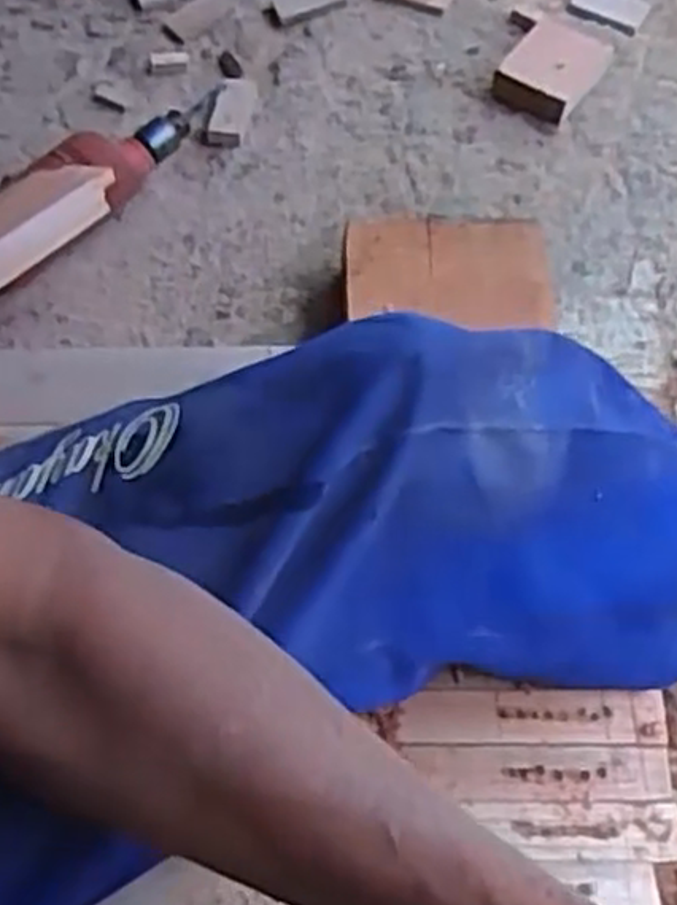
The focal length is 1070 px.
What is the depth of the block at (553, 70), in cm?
96.8
